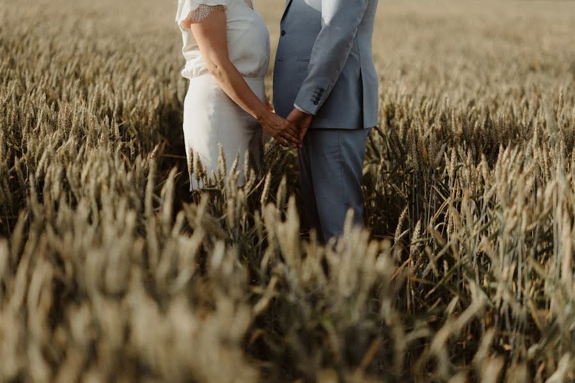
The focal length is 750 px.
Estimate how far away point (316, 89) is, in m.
2.755
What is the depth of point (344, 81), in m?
2.850
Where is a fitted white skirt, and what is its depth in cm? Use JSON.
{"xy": [219, 127], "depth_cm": 287.1}
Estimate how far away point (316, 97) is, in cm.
276.2
